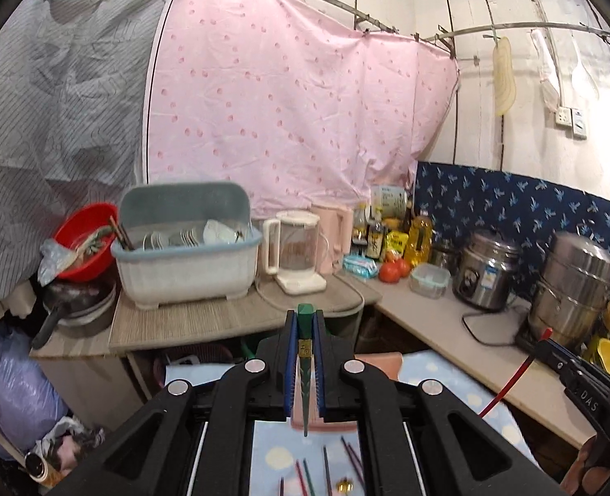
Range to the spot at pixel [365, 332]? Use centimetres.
I'd estimate 96.4cm.

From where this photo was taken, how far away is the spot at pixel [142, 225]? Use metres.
It's about 0.685m away.

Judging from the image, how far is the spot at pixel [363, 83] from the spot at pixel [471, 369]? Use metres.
My estimate is 1.175m.

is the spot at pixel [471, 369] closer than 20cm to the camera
No.

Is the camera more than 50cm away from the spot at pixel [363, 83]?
Yes.

